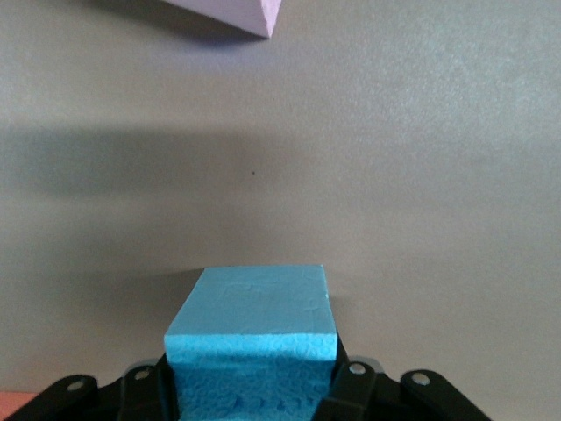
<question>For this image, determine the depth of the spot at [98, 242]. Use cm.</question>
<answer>17.0 centimetres</answer>
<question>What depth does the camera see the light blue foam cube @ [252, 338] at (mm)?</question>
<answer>113 millimetres</answer>
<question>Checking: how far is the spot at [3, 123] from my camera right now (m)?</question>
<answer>0.156 metres</answer>
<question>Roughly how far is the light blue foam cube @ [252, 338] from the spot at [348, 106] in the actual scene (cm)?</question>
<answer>10.5 centimetres</answer>
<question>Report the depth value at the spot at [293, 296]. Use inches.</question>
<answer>5.5 inches</answer>
